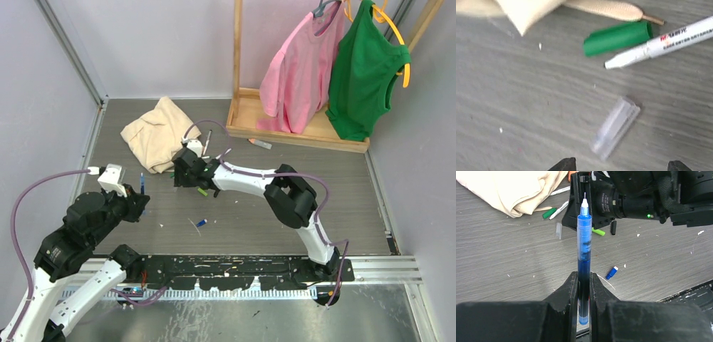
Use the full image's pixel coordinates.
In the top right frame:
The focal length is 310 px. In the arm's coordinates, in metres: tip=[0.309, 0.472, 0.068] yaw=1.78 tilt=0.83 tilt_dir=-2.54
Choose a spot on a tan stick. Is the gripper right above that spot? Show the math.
Tan stick: pixel (610, 9)
Where the gripper would land: (653, 148)
Offset right in the image ≈ -0.024 m
Offset up in the image ≈ 0.084 m
Image right, in the arm's axes = (cos(yaw), sin(yaw)) = (cos(1.78), sin(1.78)) = (-0.208, 0.978)
Image up, in the arm's axes = (-sin(yaw), cos(yaw)) = (-0.978, -0.208)
Move = offset right × image right + offset up × image up = -0.024 × (-0.208, 0.978) + 0.084 × (-0.978, -0.208) = (-0.077, -0.041) m
New position = tip + move = (0.309, 0.472) + (-0.077, -0.041) = (0.232, 0.431) m
Length of the move = √((-0.077)² + (-0.041)²) = 0.087 m
Lined up (within 0.02 m)? 0.087 ≥ 0.02, so no
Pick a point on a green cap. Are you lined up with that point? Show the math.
Green cap: pixel (617, 38)
Where the gripper would land: (653, 148)
Offset right in the image ≈ -0.018 m
Offset up in the image ≈ 0.066 m
Image right, in the arm's axes = (cos(yaw), sin(yaw)) = (cos(1.78), sin(1.78)) = (-0.208, 0.978)
Image up, in the arm's axes = (-sin(yaw), cos(yaw)) = (-0.978, -0.208)
Move = offset right × image right + offset up × image up = -0.018 × (-0.208, 0.978) + 0.066 × (-0.978, -0.208) = (-0.061, -0.031) m
New position = tip + move = (0.309, 0.472) + (-0.061, -0.031) = (0.248, 0.441) m
Length of the move = √((-0.061)² + (-0.031)²) = 0.068 m
Lined up (within 0.02 m)? 0.068 ≥ 0.02, so no
